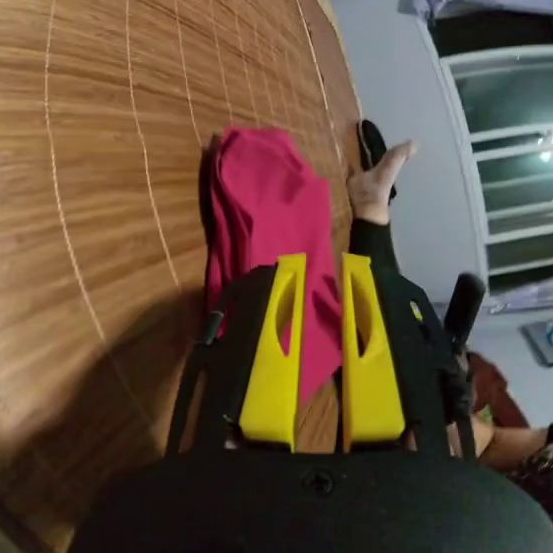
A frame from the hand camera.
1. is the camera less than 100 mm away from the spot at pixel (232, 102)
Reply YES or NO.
NO
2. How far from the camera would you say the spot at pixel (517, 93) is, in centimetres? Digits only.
151.4
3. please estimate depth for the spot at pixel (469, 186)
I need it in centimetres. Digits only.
188.0
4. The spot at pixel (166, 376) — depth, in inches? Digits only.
7.6
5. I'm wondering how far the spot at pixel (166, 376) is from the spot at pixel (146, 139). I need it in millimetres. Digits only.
180
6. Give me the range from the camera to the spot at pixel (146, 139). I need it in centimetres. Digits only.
19.8
